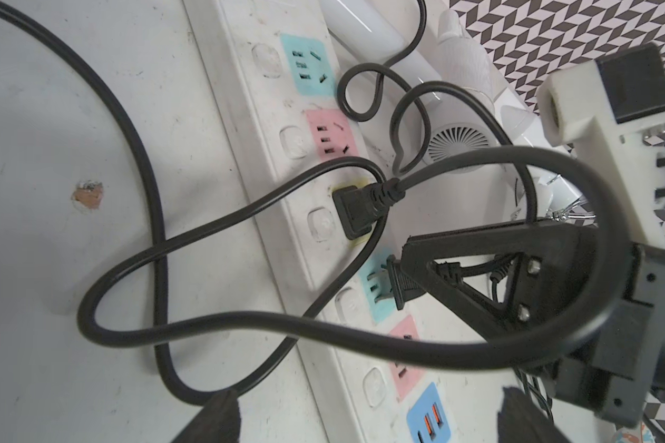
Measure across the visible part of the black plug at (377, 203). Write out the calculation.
Physical size: about 3.9 cm
Endpoints: (339, 216), (404, 194)
Size in the image = sqrt((404 - 339)^2 + (216 - 194)^2) = 69 px
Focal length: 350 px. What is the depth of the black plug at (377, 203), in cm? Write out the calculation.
Depth = focal length * physical size / size in the image = 350 * 3.9 / 69 = 19.8 cm
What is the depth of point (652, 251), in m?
0.133
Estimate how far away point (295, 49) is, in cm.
21.5
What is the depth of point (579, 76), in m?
0.169
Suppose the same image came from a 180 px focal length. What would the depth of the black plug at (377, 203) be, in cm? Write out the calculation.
Depth = focal length * physical size / size in the image = 180 * 3.9 / 69 = 10.2 cm
